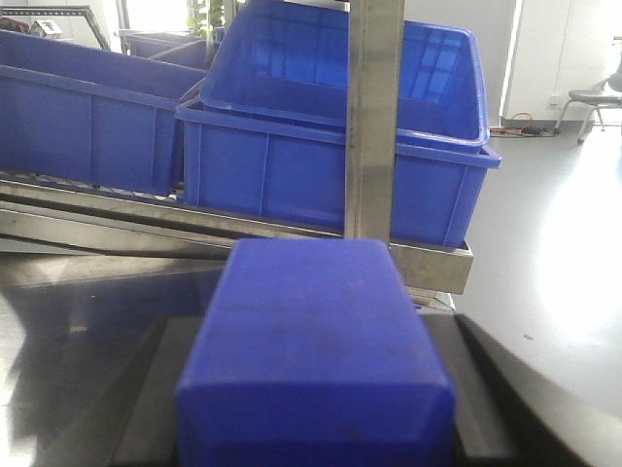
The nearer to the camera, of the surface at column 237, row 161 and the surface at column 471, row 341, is the surface at column 471, row 341.
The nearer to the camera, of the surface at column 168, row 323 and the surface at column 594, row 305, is the surface at column 168, row 323.
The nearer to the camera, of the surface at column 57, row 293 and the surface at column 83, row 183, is the surface at column 57, row 293.
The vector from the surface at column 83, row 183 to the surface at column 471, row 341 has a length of 0.810 m.
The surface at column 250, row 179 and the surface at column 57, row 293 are 0.298 m apart.
